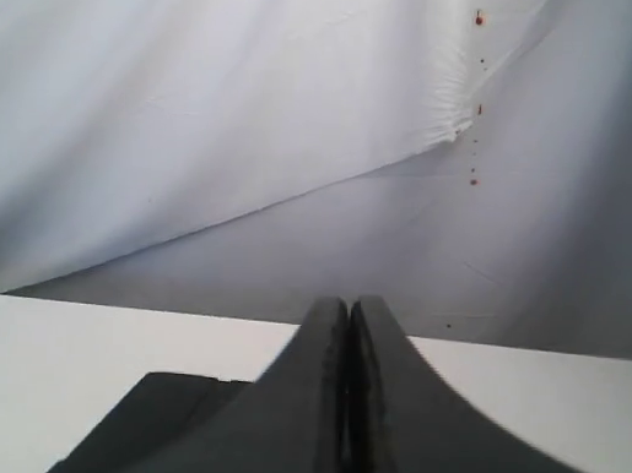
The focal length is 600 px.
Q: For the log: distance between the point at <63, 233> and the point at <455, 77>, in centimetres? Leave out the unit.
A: 69.0
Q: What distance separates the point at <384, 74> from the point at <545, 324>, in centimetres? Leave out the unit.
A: 50.8
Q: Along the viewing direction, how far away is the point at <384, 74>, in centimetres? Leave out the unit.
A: 90.6
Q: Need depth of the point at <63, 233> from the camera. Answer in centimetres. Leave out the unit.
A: 103.9
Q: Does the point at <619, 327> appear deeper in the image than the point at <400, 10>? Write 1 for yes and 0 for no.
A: 1
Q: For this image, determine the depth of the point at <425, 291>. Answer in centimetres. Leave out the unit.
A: 103.1
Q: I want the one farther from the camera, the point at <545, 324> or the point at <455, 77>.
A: point at <545, 324>
